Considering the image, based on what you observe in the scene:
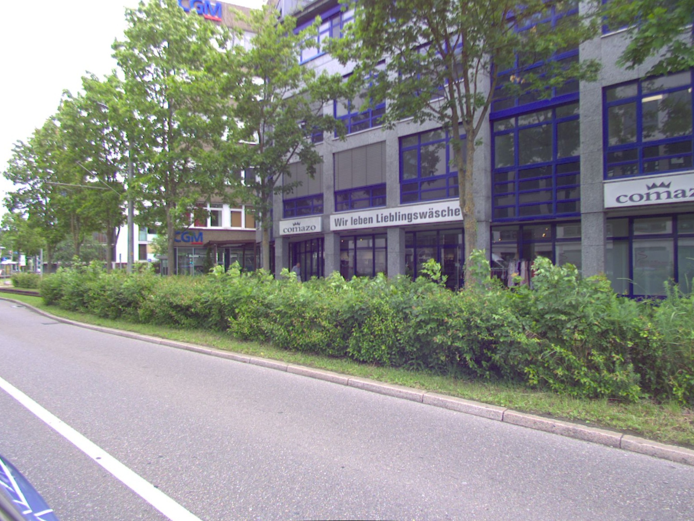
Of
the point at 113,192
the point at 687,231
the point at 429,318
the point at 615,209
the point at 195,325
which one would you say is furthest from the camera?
the point at 113,192

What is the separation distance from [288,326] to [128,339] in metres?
4.94

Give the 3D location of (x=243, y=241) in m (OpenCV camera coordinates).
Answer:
(-7.94, -1.42, 33.53)

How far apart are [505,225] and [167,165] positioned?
1602cm

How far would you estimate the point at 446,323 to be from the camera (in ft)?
18.1

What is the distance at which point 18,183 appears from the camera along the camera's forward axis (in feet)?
120

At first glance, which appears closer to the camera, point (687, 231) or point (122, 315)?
point (122, 315)

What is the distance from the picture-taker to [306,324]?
711 centimetres

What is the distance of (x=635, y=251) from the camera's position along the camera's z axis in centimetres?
1468

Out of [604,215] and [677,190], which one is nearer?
[677,190]

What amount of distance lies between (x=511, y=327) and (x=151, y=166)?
25.4 metres

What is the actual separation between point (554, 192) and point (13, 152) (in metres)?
41.0

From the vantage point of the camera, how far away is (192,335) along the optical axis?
9.46 meters

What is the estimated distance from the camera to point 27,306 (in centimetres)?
1916

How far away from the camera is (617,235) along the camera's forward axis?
15.3 metres

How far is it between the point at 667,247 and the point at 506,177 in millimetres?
5643

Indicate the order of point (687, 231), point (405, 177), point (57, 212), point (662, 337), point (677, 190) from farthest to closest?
point (57, 212) > point (405, 177) > point (687, 231) > point (677, 190) > point (662, 337)

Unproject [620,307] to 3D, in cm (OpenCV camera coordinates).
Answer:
(305, 50, 478)

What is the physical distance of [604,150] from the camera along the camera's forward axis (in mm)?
13019

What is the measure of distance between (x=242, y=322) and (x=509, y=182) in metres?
11.3

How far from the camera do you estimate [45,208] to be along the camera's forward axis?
3556 centimetres

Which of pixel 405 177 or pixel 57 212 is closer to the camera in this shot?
pixel 405 177

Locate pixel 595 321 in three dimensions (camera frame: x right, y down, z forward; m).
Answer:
(2.68, 0.64, 4.64)
